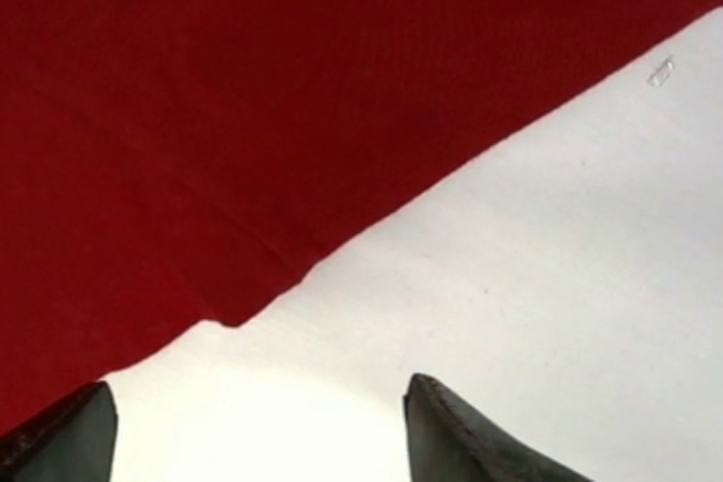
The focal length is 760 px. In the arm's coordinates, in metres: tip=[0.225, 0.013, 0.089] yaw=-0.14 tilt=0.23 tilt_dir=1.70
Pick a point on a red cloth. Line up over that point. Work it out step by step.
Red cloth: at (29, 102)
Spot straight below the gripper: (280, 222)
Gap right in the image ~ -0.060 m
Gap up in the image ~ 0.032 m
Image right, in the arm's axes = (cos(yaw), sin(yaw)) = (cos(-0.14), sin(-0.14)) = (0.990, -0.140)
Image up, in the arm's axes = (-sin(yaw), cos(yaw)) = (0.140, 0.990)
Move = gap right * image right + gap up * image up = -0.060 * (0.990, -0.140) + 0.032 * (0.140, 0.990) = (-0.055, 0.040) m
Target = tip + move = (0.225, 0.013) + (-0.055, 0.040) = (0.170, 0.053) m
Distance to move = sqrt((-0.055)**2 + 0.040**2) = 0.068 m
Lined up before the move (within 0.02 m)? 0.068 >= 0.02, so no
